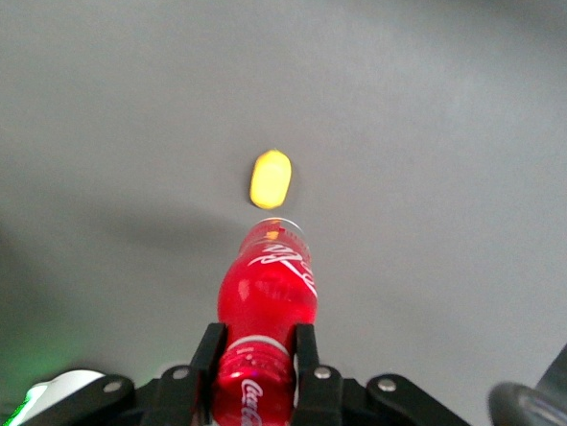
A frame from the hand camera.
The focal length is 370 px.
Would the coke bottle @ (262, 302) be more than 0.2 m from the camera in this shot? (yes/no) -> no
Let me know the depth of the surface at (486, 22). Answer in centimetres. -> 49.6 cm
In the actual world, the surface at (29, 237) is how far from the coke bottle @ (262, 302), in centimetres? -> 54.6 cm
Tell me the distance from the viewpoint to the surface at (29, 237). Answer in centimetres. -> 54.4 cm
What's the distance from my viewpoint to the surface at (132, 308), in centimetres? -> 57.0 cm
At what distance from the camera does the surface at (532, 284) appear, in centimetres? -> 57.6 cm
